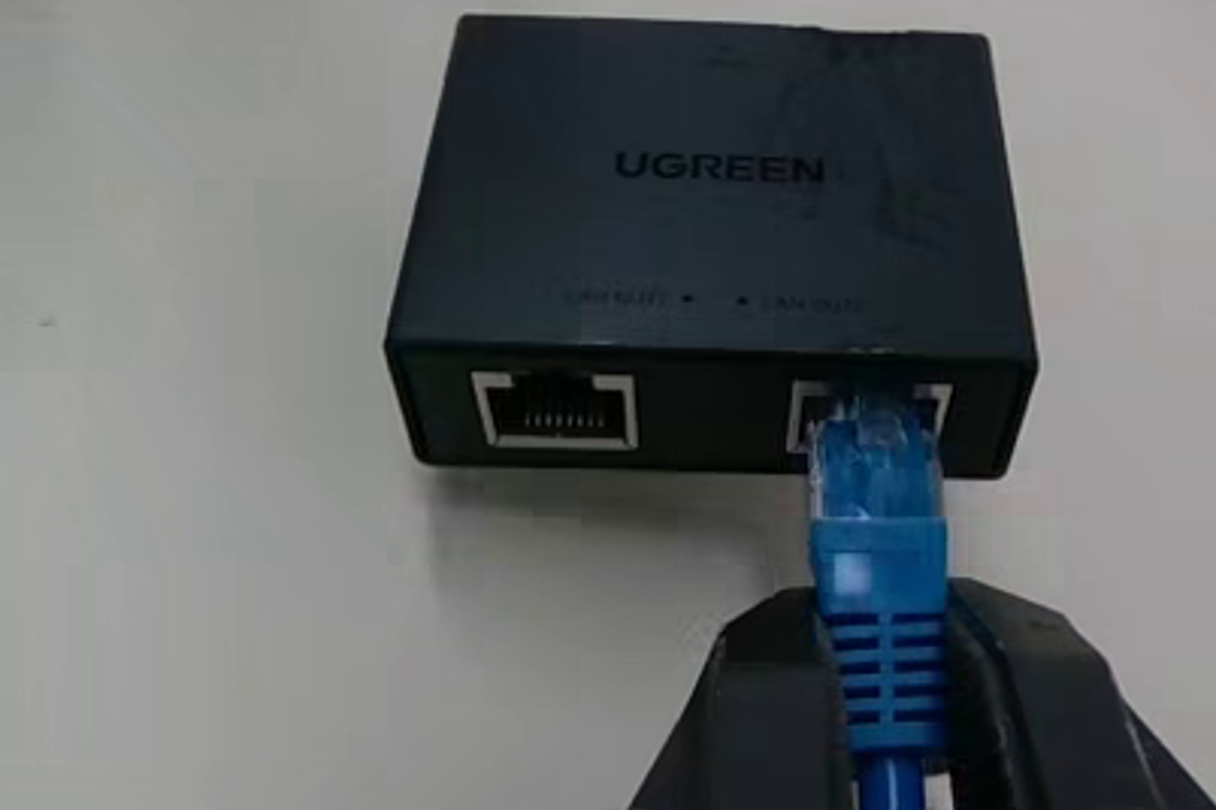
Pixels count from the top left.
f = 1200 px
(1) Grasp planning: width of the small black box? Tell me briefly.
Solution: 0.055 metres wide.
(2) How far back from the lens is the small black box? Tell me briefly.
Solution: 0.107 metres, roughly.
